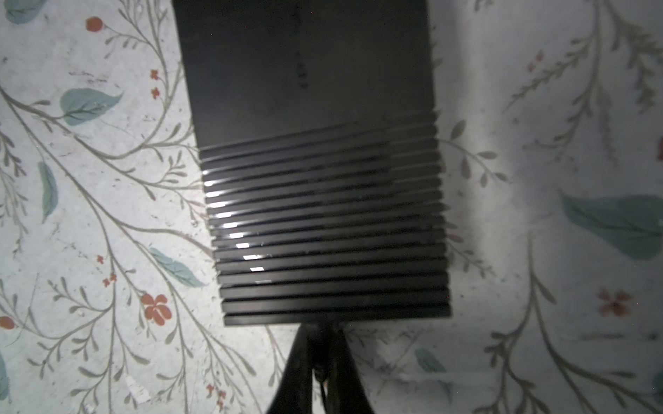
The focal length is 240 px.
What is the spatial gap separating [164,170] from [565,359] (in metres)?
0.167

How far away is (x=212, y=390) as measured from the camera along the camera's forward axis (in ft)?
0.355

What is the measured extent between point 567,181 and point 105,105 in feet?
0.579

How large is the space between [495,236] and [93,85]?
0.169 m

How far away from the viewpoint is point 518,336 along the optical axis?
0.294 feet

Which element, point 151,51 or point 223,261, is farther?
point 151,51

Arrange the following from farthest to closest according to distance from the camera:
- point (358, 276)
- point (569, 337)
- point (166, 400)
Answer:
point (166, 400), point (569, 337), point (358, 276)

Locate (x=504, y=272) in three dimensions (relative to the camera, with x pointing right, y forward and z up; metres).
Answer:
(0.061, 0.087, -0.022)

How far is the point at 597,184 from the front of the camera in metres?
0.080

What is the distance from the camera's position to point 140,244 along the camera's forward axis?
102 millimetres

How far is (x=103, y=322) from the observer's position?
0.110 m

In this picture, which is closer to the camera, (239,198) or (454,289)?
(239,198)

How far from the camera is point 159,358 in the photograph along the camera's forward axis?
109 millimetres

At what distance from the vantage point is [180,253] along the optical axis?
0.100m

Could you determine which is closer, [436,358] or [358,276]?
[358,276]

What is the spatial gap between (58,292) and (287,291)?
0.131 metres

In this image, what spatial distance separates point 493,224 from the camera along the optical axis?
0.085m

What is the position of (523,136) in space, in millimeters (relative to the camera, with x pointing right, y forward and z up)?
(63, 80, 22)

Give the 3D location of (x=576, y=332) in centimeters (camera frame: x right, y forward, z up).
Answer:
(8.6, 8.7, -4.1)

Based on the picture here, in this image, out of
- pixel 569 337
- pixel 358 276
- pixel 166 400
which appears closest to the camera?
pixel 358 276

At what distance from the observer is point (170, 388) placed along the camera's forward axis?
0.363ft

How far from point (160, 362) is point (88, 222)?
0.070m

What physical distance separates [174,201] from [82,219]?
0.049 metres
